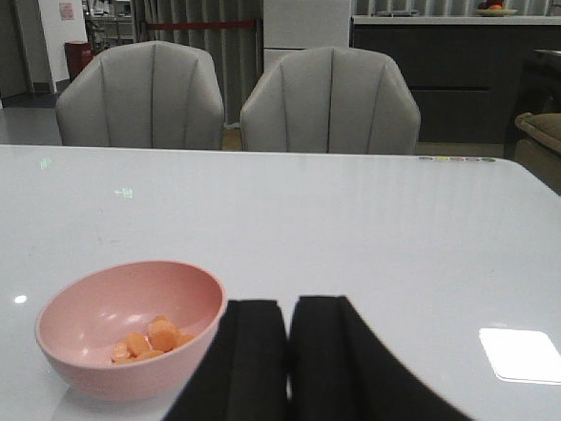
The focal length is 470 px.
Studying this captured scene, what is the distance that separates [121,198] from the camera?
70.5 cm

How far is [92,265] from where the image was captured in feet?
1.703

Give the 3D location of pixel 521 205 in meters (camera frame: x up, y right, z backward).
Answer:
(0.007, 0.348, -0.687)

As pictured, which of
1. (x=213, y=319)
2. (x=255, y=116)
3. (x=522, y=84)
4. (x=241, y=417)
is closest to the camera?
(x=241, y=417)

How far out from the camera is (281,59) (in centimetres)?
131.8

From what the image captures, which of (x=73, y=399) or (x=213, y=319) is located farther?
(x=213, y=319)

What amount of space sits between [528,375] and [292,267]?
0.241 meters

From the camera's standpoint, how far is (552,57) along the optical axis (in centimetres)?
182.0

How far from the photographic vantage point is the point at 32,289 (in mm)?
473

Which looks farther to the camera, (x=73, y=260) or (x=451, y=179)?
(x=451, y=179)

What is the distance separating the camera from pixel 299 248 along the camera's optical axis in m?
0.559

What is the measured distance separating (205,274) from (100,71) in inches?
46.28

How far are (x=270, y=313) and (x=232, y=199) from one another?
59.5 centimetres

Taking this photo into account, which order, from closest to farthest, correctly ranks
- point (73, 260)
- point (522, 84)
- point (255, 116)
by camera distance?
point (73, 260), point (255, 116), point (522, 84)

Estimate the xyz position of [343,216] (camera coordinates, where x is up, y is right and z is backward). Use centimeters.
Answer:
(-0.8, 8.7, -64.7)

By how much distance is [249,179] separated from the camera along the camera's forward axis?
2.556ft

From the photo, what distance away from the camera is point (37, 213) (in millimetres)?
651

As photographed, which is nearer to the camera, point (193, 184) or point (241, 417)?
point (241, 417)

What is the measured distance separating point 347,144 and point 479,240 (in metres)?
0.771

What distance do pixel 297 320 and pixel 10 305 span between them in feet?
1.424

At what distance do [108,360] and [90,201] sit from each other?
0.374 metres

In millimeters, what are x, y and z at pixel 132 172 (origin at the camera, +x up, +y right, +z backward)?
(66, -257, -812)

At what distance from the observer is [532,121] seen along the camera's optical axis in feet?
5.037
